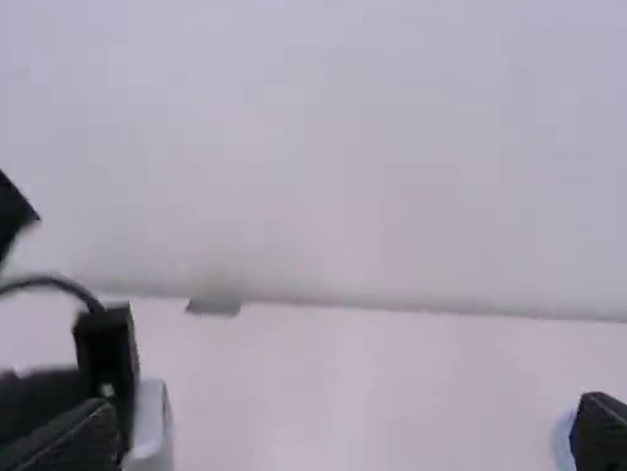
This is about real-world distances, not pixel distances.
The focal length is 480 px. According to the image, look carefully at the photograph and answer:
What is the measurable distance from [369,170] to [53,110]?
360 mm

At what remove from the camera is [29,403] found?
0.662 ft

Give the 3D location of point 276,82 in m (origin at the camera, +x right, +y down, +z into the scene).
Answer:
(-0.038, -0.159, 0.505)

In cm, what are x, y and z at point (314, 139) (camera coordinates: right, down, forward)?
(0.1, -10.4, 52.6)

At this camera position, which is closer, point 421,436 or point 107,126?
point 421,436

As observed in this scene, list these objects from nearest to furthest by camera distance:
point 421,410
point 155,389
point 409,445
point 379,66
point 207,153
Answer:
point 155,389, point 409,445, point 421,410, point 379,66, point 207,153

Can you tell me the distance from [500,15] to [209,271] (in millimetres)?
436

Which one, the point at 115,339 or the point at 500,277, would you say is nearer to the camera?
the point at 115,339

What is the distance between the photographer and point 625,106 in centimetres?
46.6

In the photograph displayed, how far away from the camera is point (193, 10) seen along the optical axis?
0.48m

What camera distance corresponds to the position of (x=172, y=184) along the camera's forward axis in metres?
0.57

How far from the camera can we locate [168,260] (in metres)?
0.62

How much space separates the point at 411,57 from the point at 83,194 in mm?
414

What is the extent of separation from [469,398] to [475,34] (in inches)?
13.77

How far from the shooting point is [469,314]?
573mm

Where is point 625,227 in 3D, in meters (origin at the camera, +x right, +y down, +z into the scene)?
(0.354, -0.009, 0.519)

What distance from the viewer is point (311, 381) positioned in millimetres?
471

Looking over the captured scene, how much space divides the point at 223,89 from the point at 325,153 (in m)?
0.13

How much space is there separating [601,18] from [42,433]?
0.53 meters

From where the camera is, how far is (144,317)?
572mm

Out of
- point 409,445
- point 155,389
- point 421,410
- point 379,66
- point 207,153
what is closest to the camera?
point 155,389

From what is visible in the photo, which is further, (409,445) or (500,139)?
(500,139)

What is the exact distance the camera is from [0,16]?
1.690ft
